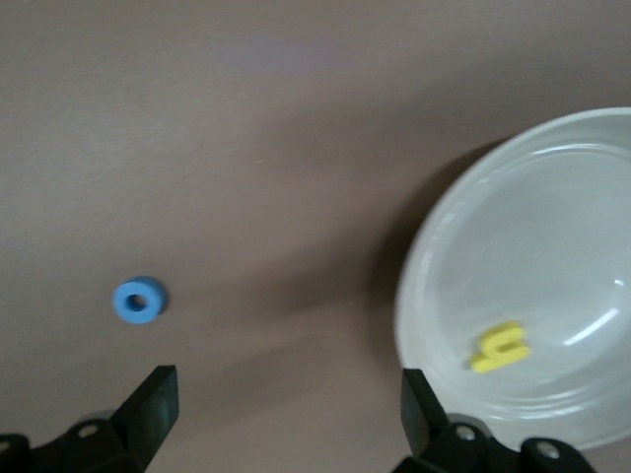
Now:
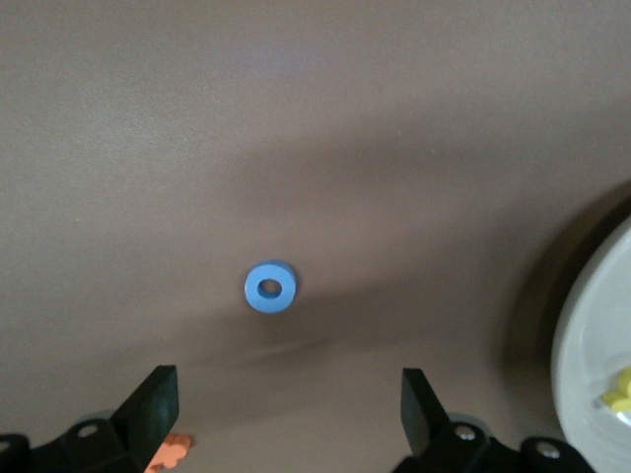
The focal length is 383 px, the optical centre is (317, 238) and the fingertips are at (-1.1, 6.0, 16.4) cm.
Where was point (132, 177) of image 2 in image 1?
out of view
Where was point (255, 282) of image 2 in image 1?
[122, 298]
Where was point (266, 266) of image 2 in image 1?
[128, 284]
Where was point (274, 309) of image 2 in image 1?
[144, 319]
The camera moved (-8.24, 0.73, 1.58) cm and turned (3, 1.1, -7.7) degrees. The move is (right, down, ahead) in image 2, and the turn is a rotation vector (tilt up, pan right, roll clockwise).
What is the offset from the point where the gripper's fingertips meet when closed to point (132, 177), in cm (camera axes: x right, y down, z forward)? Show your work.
Same point in image 1: out of view, so can't triangulate
Estimated depth ≈ 17.7 cm
Right of the camera = (x - centre x) · depth / focal length = (132 - 317) · 17.7 / 383 = -8.5 cm
Down from the camera = (y - centre y) · depth / focal length = (177 - 238) · 17.7 / 383 = -2.8 cm
Offset = (right, down, depth) - fingertips = (-8.5, -2.8, 17.7) - (-1.1, 6.0, 16.4) = (-7.4, -8.8, 1.3) cm
Is that point where the fingertips would close? no
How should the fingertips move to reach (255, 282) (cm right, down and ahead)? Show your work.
Same point in image 1: (122, 298)
Lens distortion: small
With the camera's turn undone = (122, 298) rotated by (-3, -1.1, 7.7) degrees = (103, 292)
Disparity in x = 103 - 255 = -152 px
Pixels from centre = 103 - 317 = -214 px
Depth = (focal length · move right - pixels from centre · move ahead) / disparity = (383 · (-8.24) - (-214) · 1.58) / (-152) = (-3155.92 - (-338.12)) / (-152) = -2817.8 / (-152) = 18.5 cm
Right of the camera = (x - centre x) · depth / focal length = (255 - 317) · 18.5 / 383 = -3.0 cm
Down from the camera = (y - centre y) · depth / focal length = (282 - 238) · 18.5 / 383 = 2.1 cm
Offset = (right, down, depth) - fingertips = (-3.0, 2.1, 18.5) - (-1.1, 6.0, 16.4) = (-1.9, -3.9, 2.1) cm
Is that point where the fingertips would close? no
